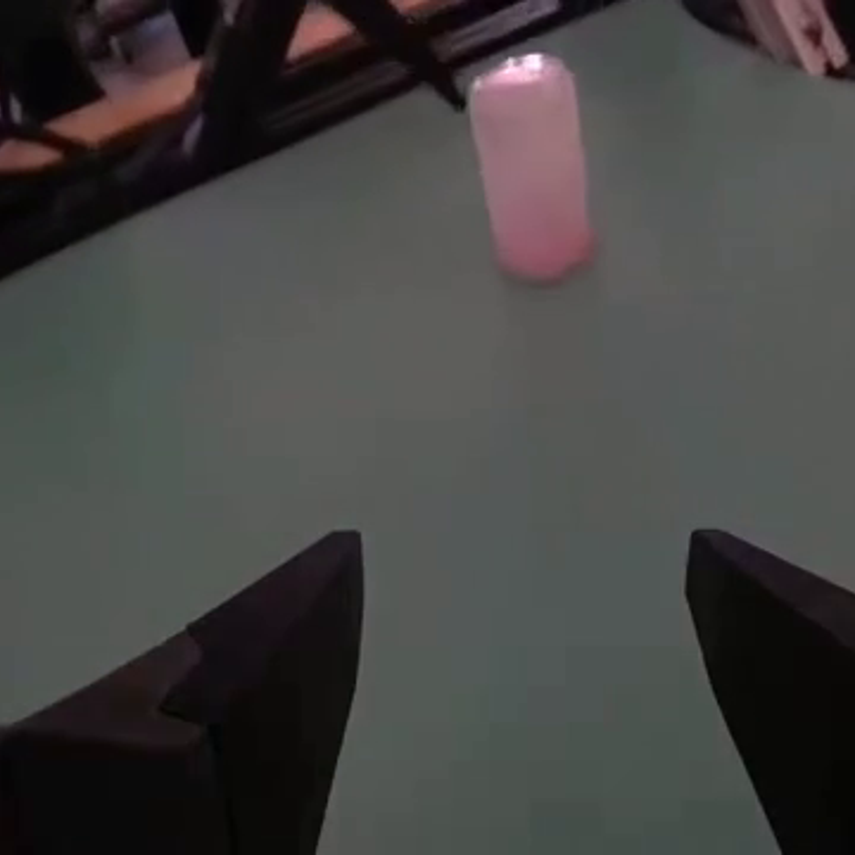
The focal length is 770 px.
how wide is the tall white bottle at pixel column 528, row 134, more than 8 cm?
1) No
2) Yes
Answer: 1
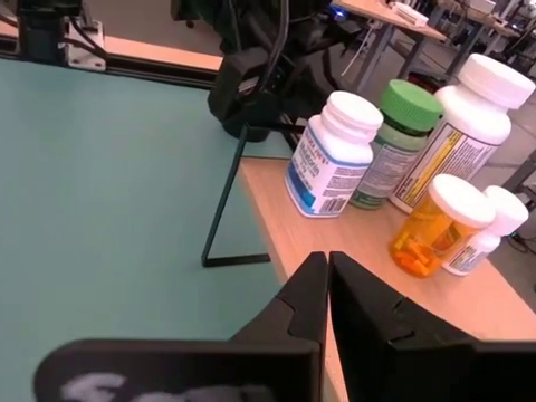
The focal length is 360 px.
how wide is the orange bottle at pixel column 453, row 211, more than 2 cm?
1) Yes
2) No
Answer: 1
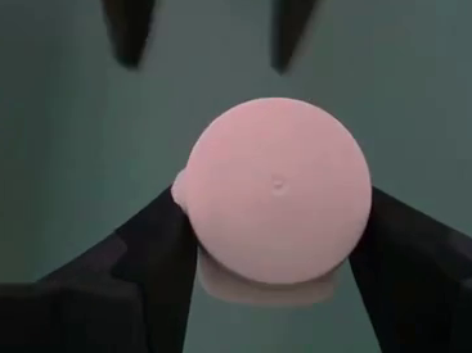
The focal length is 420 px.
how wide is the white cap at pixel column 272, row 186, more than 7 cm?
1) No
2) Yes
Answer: 1
